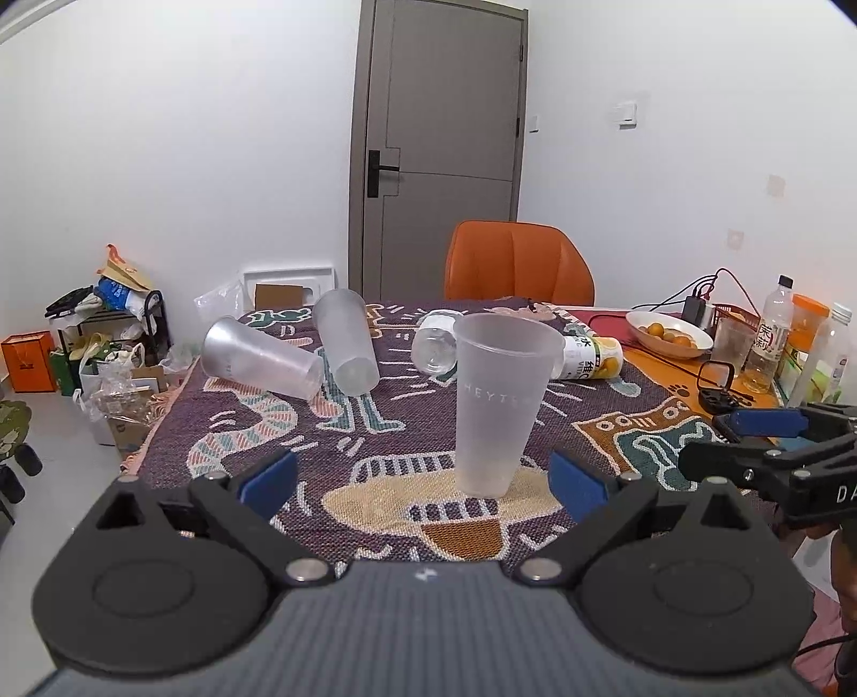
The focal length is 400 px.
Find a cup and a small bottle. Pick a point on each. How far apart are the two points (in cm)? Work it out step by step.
Cup: at (507, 356), depth ≈ 26.6 cm
Small bottle: at (433, 349), depth ≈ 52.4 cm
Offset across the image ≈ 4.7 cm
Depth offset = 52.4 − 26.6 = 25.8 cm
Distance = √(offset across the image² + depth offset²) = √(4.7² + 25.8²) = 26.2 cm
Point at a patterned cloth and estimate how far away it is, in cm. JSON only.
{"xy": [376, 490], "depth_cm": 34.2}
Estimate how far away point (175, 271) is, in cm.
168.2
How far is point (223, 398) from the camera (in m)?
0.450
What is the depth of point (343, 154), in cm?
168.4
